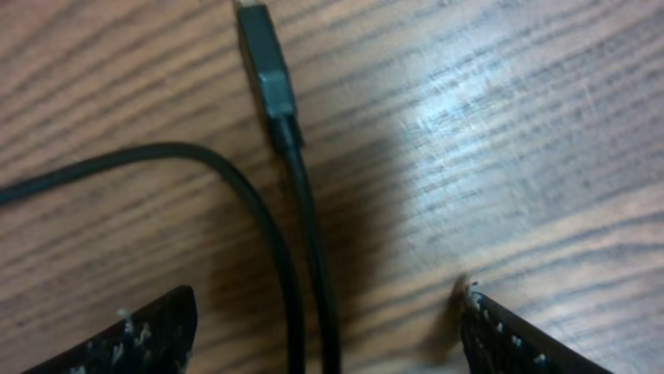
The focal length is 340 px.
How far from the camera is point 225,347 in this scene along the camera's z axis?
10.7 cm

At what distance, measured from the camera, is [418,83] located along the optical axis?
0.094 meters

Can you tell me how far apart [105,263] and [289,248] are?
6.2 cm

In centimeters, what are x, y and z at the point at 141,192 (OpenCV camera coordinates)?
(-6.1, 0.2, 10.6)

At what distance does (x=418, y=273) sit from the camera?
0.324ft

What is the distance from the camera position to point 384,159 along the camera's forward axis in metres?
0.097

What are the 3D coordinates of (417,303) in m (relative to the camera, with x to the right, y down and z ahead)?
(0.025, 0.034, 0.100)

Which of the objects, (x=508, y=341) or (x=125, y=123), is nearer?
(x=508, y=341)

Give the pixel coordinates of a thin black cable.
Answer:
[301,208]

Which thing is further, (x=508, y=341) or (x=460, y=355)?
(x=460, y=355)

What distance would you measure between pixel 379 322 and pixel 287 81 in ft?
0.247

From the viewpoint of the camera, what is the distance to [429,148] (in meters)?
0.095

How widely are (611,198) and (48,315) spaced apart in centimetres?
17.9

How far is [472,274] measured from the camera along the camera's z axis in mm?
97

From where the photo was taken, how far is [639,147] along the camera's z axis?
3.54 inches

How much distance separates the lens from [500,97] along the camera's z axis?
92mm

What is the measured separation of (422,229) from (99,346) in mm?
79
